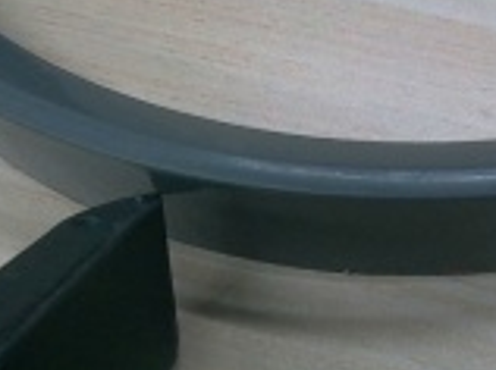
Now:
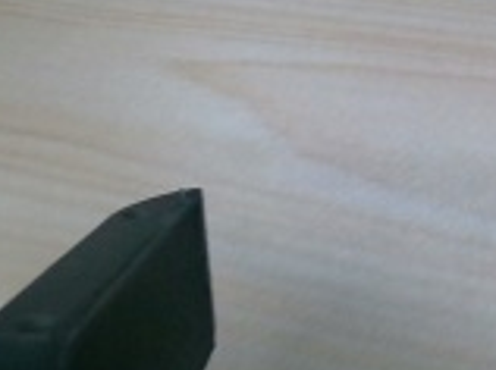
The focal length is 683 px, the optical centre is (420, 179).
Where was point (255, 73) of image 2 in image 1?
out of view
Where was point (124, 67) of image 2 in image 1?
out of view
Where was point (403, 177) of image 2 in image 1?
out of view
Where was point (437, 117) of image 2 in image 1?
out of view
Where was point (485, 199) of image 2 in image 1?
out of view
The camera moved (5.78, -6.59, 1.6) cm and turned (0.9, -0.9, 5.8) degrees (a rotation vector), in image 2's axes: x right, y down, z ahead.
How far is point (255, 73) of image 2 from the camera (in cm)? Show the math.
In image 1: out of view, so can't triangulate
Estimated depth ≈ 14.0 cm
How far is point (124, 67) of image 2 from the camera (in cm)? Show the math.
In image 1: out of view, so can't triangulate
Estimated depth ≈ 14.3 cm
